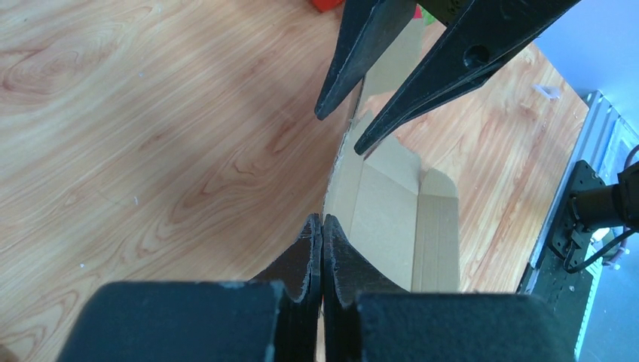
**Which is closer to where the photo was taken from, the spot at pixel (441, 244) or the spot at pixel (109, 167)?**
The spot at pixel (109, 167)

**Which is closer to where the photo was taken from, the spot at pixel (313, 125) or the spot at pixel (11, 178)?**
The spot at pixel (11, 178)

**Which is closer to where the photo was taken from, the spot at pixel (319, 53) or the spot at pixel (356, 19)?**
The spot at pixel (356, 19)

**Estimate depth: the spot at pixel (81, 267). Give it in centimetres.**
Approximately 26.0 centimetres

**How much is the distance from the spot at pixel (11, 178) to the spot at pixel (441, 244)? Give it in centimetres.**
Approximately 42.2 centimetres

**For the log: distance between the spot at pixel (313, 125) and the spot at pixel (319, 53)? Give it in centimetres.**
Approximately 10.1 centimetres

